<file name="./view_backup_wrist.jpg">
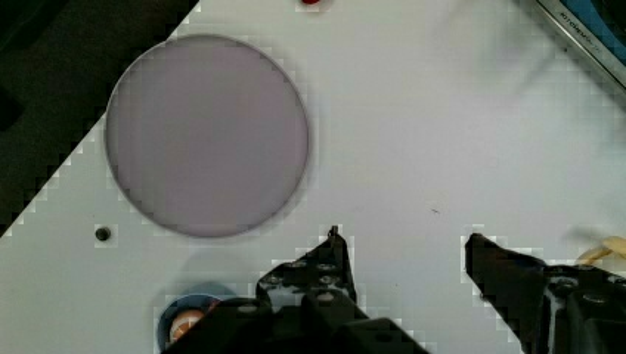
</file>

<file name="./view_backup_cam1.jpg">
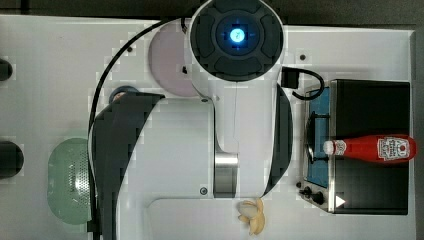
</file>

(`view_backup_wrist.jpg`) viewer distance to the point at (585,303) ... 110 mm
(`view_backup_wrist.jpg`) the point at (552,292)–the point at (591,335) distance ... 27 mm
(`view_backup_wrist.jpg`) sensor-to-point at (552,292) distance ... 120 mm
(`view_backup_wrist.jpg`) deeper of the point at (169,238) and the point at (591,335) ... the point at (169,238)
